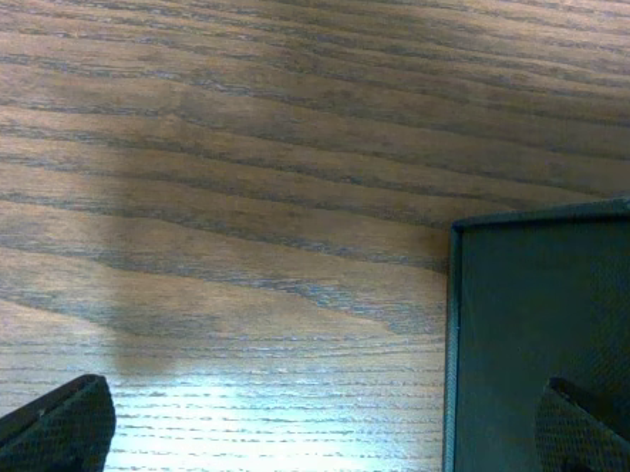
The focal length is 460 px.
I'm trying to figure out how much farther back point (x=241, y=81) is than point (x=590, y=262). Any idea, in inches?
Point (x=241, y=81) sits 2 inches further back.

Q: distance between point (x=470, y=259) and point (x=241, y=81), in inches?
I'd say 4 inches.

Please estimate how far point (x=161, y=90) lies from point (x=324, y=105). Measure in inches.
Estimated: 2 inches.

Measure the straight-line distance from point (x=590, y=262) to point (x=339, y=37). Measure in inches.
roughly 4 inches

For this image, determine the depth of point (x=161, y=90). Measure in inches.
That's 6 inches.

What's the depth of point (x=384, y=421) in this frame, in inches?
Somewhere near 6 inches.

